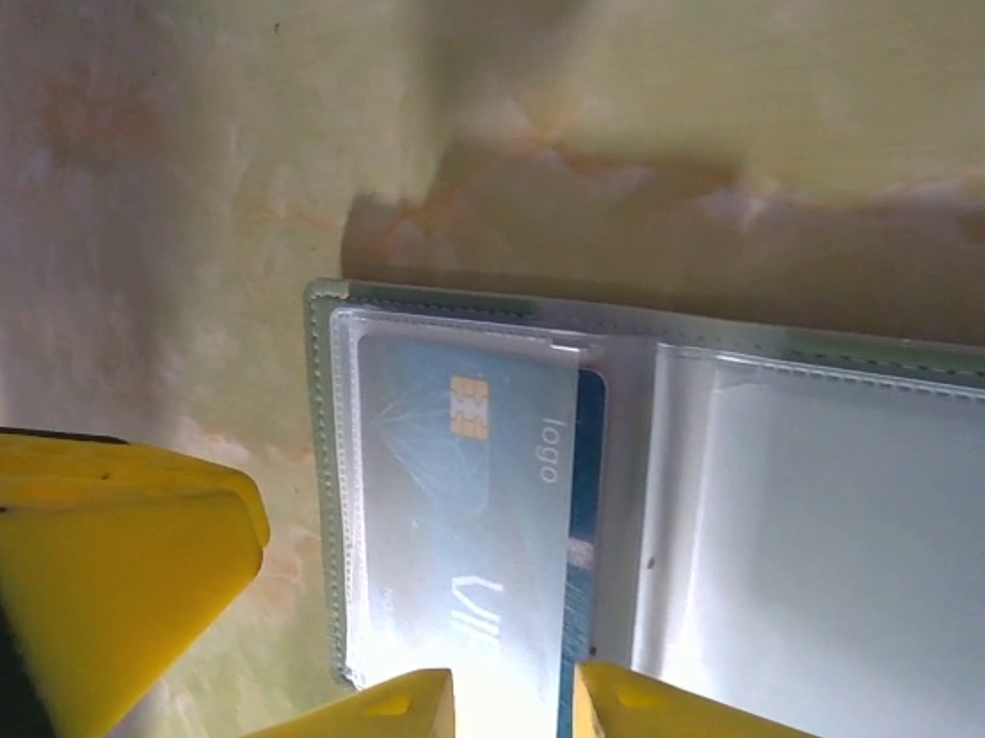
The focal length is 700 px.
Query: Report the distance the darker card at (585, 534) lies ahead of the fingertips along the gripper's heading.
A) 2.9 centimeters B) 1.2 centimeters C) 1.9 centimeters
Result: A) 2.9 centimeters
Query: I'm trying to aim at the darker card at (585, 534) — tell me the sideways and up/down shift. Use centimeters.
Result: right by 1.2 centimeters, up by 0.7 centimeters
